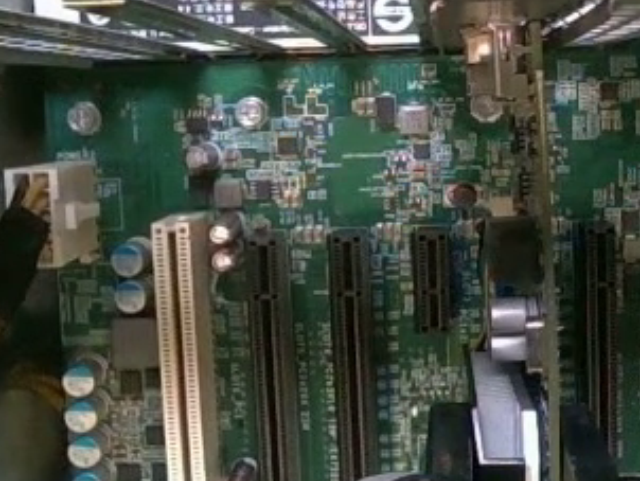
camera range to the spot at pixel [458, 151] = 8.1 in
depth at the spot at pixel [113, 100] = 8.5 in
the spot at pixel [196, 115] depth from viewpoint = 8.4 in
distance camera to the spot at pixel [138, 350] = 8.7 in
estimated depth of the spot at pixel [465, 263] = 8.2 in
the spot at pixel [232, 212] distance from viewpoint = 8.5 in
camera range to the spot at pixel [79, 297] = 8.8 in
